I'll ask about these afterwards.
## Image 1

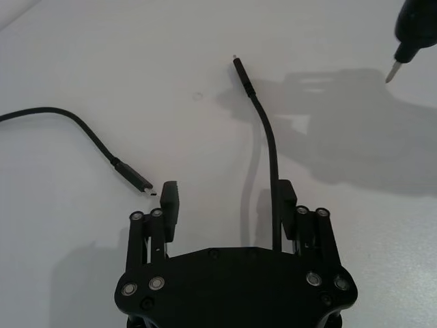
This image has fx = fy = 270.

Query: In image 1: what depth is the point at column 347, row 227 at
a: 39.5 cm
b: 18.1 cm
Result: b
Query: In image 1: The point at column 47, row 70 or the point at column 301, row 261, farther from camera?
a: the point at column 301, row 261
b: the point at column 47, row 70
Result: b
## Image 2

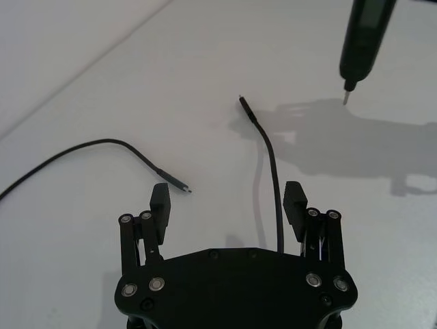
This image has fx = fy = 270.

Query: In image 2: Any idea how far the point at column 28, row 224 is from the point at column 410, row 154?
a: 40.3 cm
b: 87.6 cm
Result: a
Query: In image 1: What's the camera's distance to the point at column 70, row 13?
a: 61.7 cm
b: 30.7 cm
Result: b
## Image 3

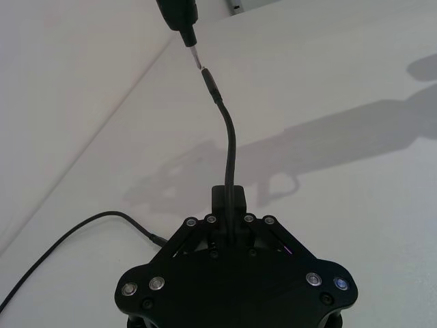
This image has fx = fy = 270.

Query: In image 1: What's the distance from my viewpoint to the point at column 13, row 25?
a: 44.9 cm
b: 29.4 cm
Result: b
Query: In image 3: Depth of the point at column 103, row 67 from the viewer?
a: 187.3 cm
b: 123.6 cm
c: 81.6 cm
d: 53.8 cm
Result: d
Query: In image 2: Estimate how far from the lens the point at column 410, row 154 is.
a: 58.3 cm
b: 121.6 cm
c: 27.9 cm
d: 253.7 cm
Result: c
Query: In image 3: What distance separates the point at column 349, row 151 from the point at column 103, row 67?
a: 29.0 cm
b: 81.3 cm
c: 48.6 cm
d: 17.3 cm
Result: c
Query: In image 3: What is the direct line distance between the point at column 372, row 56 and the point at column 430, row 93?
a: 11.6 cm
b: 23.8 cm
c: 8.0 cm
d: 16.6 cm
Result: a
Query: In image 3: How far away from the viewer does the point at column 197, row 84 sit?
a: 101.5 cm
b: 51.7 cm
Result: b
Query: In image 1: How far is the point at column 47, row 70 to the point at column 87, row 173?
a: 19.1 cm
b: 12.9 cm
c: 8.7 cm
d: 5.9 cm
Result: b
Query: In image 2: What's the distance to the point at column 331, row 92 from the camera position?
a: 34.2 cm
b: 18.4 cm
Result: a
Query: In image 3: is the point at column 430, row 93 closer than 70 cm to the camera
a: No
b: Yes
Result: b
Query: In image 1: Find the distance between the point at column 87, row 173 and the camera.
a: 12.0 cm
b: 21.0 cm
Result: b
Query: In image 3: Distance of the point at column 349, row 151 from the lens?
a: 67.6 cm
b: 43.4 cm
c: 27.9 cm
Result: c
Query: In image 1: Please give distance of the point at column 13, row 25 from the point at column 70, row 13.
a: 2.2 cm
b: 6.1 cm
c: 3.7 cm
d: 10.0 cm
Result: b
